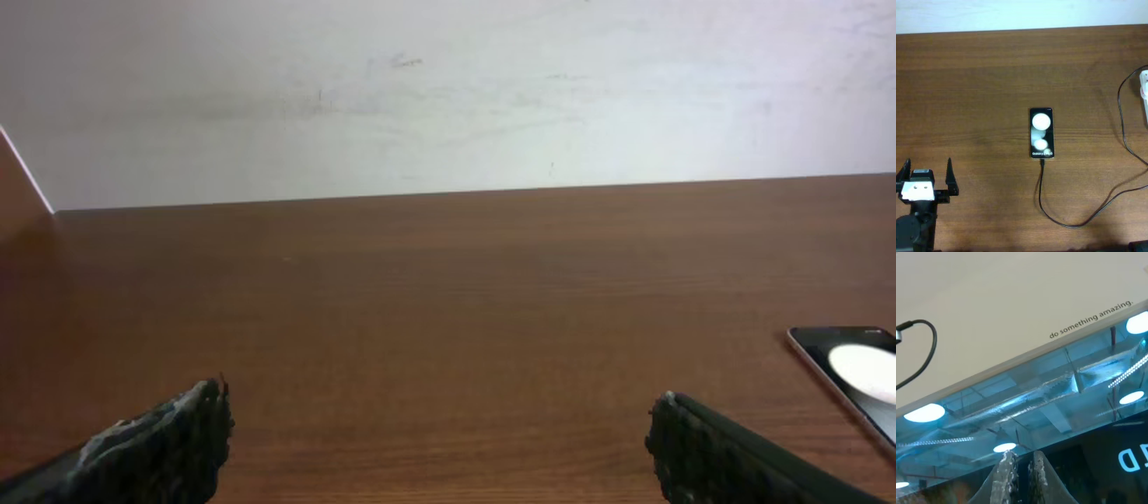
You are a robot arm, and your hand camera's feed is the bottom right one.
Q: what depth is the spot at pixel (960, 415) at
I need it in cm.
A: 139.1 cm.
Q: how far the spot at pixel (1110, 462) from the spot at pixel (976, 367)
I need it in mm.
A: 825 mm.
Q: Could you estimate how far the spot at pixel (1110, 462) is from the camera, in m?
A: 0.919 m.
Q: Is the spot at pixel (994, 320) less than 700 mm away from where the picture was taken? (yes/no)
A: No.
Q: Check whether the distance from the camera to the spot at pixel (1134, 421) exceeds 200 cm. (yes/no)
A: No.
